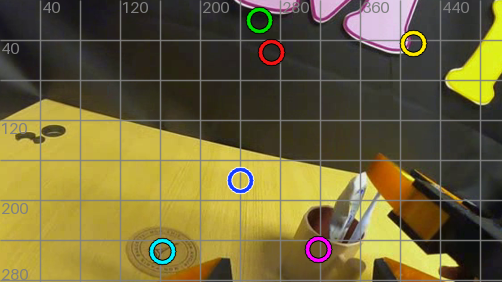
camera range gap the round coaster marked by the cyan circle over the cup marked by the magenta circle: 50 mm
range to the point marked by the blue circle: 536 mm
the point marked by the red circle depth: 515 mm
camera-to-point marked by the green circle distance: 483 mm
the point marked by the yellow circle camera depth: 477 mm
